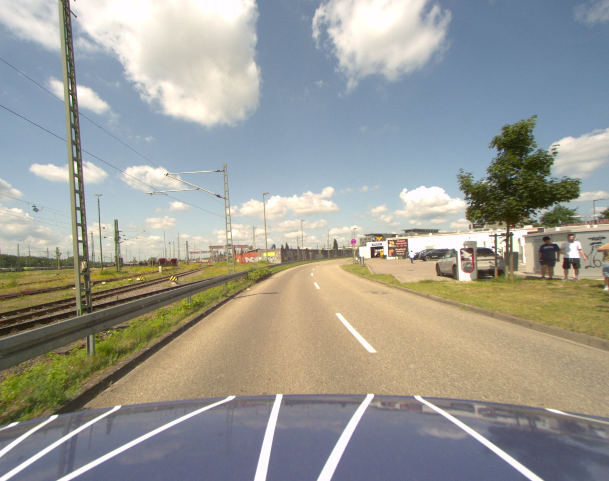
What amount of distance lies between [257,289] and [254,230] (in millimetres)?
35785

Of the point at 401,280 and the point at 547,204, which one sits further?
the point at 401,280

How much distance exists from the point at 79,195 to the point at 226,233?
33.4 feet

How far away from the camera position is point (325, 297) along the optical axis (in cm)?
1083

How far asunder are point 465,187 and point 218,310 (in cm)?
991

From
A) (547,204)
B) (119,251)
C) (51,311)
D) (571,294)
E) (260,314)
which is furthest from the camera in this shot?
(119,251)

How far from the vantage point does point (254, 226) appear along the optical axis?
159ft

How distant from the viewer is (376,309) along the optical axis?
328 inches

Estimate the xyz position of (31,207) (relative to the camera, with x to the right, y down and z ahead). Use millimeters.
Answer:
(-20367, -2491, 18356)

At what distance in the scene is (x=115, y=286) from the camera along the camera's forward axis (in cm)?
2061

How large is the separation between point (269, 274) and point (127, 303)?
36.0ft

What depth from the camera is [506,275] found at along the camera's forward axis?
10.4 metres

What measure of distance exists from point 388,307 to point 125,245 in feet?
153

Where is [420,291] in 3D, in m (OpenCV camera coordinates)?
(4.60, 2.09, 11.29)

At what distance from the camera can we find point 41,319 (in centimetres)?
897

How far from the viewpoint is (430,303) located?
9326 millimetres

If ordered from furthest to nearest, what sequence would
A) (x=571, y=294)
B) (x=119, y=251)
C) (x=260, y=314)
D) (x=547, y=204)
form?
(x=119, y=251) → (x=547, y=204) → (x=571, y=294) → (x=260, y=314)

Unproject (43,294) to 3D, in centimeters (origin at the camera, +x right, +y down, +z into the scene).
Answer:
(-1899, 387, 1752)

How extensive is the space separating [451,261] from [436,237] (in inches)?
1777

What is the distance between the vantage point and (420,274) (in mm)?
20488

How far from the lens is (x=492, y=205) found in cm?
997

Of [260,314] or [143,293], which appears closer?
[260,314]

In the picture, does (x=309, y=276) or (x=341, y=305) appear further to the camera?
(x=309, y=276)
